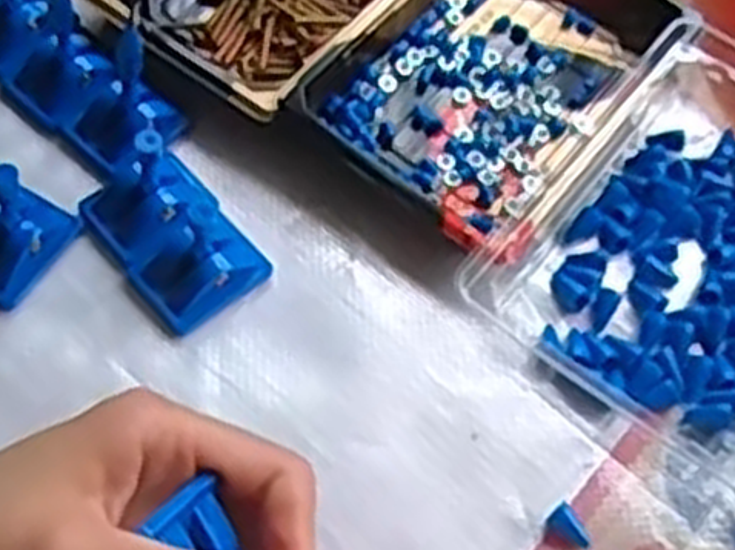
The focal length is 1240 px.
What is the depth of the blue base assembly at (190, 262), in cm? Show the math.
Edge pixels: (153, 316), (240, 231)
True size ≈ 4.4 cm
Apparent size = √((240 − 153)² + (316 − 231)²) = 122 px
Depth = focal length × true size ÷ apparent size = 1240 × 4.4 ÷ 122 = 44.7 cm
